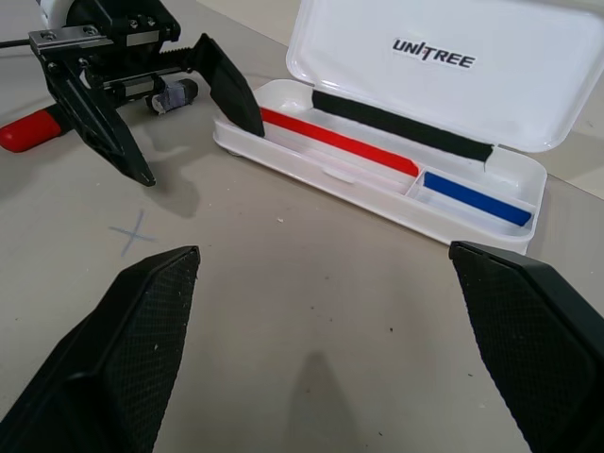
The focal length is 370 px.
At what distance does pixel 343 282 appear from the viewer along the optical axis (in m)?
0.177

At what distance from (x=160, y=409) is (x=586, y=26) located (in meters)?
0.251

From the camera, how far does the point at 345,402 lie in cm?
13.5

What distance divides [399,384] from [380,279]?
52 mm

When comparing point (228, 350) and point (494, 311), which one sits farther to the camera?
point (228, 350)

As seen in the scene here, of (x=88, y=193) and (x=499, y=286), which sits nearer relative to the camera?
(x=499, y=286)

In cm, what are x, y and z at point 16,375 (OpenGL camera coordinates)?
(-10.7, -5.7, -14.1)

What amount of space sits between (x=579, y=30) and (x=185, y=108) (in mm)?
262

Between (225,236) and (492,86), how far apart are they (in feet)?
0.580

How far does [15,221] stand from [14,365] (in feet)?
0.293

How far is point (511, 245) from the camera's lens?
18.3 centimetres

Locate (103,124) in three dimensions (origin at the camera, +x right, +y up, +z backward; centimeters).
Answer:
(-9.5, 5.1, -18.3)

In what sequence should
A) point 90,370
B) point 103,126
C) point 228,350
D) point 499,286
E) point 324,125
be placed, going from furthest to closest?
point 324,125
point 103,126
point 228,350
point 499,286
point 90,370

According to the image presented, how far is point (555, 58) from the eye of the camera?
197 millimetres

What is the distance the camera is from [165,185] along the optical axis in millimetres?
226

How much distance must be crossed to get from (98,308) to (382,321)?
0.401 ft

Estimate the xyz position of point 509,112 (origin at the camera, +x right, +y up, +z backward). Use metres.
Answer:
(0.124, 0.066, -0.214)

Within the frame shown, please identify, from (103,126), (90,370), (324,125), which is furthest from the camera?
(324,125)

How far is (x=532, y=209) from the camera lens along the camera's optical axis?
0.206 metres

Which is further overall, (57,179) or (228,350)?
(57,179)

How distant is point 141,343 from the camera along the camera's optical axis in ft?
0.219

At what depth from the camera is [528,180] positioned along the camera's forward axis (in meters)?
0.224

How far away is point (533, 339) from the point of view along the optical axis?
6.8cm
